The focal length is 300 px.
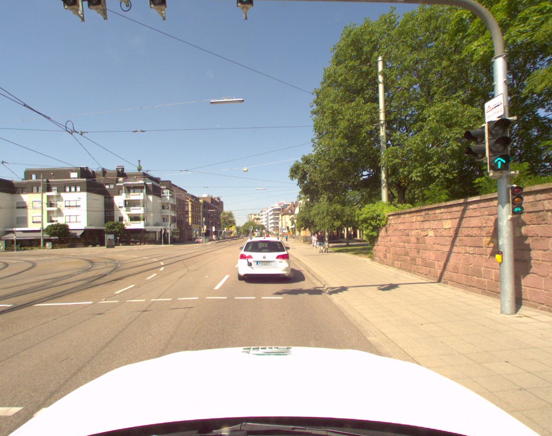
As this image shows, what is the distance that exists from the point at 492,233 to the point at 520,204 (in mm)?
920

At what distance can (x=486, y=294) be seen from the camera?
5596 mm

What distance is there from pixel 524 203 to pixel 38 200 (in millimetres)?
67998

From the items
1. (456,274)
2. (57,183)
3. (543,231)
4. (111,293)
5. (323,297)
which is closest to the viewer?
(543,231)

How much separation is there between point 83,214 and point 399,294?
60905 mm

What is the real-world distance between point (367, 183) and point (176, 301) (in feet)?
53.7

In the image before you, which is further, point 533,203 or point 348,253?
point 348,253

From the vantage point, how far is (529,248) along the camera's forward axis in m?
5.61

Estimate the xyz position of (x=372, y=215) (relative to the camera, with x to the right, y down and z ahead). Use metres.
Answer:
(3.97, -0.09, 12.88)

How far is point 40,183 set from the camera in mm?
47742

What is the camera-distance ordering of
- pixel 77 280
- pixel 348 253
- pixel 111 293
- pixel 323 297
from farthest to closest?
pixel 348 253 > pixel 77 280 > pixel 111 293 > pixel 323 297

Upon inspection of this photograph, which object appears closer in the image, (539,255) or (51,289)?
(539,255)

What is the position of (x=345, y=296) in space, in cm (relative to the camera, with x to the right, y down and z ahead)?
(160, 183, 714)

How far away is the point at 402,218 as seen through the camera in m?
10.6

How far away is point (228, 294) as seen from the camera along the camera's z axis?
747 centimetres

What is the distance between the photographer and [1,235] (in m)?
51.7

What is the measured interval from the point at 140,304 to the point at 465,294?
7.10 meters

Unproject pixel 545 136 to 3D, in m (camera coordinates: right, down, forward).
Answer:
(4.36, -1.29, 5.21)

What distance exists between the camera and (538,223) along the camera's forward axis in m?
5.37

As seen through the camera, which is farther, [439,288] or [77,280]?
[77,280]

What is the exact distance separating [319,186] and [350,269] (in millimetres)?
8676

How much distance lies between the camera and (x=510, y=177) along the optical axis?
24.8ft

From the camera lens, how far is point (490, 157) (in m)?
5.63
